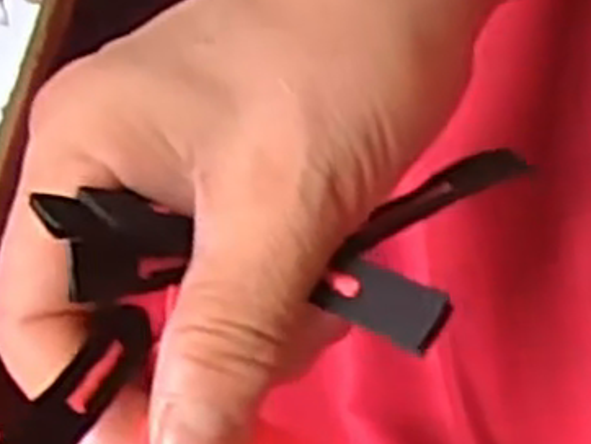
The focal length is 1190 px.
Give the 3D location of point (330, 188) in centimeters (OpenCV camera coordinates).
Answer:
(0.6, -0.6, 22.2)

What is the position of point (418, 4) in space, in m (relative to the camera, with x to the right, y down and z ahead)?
(0.023, -0.042, 0.230)

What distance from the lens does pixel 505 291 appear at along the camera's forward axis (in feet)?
0.98

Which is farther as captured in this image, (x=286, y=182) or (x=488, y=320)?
(x=488, y=320)

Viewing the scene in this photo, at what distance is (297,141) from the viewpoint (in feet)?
0.72

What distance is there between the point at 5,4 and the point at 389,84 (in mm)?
181

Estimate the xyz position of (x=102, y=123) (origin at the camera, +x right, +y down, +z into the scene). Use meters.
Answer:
(-0.037, -0.019, 0.226)

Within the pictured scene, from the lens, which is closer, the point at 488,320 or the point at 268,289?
the point at 268,289

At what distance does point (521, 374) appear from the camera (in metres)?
0.30

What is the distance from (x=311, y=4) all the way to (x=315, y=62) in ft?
0.04

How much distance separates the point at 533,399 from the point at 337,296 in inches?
3.58

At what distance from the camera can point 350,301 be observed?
8.96 inches

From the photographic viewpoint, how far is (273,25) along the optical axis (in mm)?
228

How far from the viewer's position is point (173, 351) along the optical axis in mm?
222

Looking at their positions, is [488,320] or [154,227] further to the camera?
[488,320]

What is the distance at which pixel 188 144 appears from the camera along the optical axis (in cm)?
22.7

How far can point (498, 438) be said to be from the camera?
1.017 feet

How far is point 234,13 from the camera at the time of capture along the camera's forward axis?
0.23 m

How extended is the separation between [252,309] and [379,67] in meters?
0.05

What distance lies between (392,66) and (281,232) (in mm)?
38
